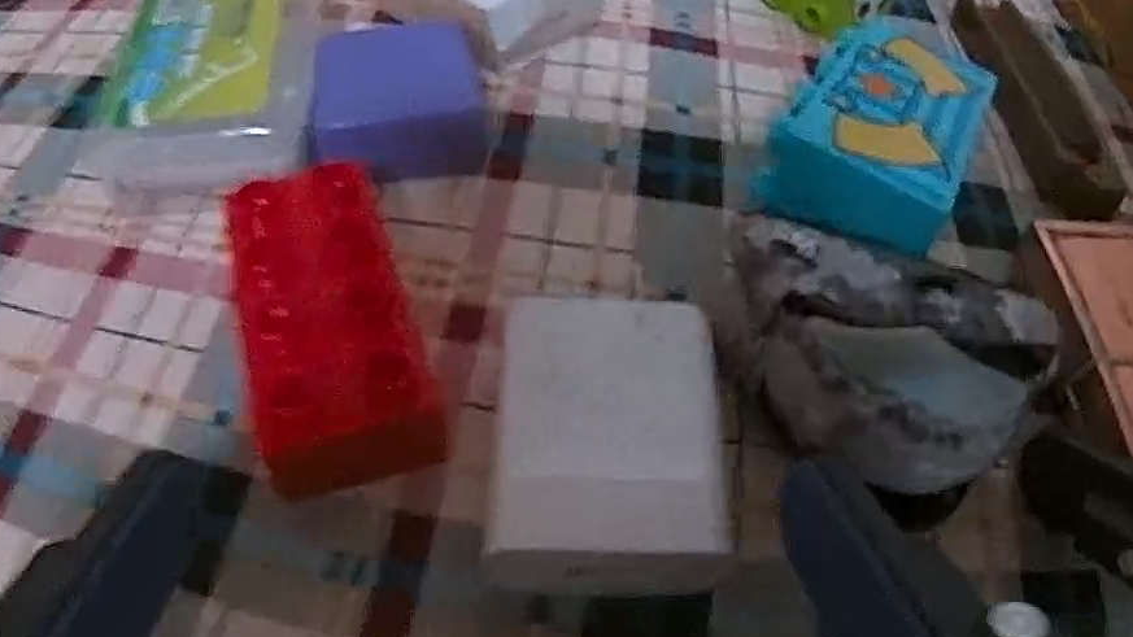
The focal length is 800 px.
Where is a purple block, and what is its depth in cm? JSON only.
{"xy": [397, 91], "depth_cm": 18.1}
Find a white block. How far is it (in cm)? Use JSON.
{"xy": [608, 494], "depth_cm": 11.3}
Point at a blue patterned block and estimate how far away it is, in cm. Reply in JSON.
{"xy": [874, 144], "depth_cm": 15.0}
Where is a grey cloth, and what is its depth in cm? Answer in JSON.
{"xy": [896, 366], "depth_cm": 10.9}
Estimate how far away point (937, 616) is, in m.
0.067
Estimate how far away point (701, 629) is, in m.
0.116
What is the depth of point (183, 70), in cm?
17.9
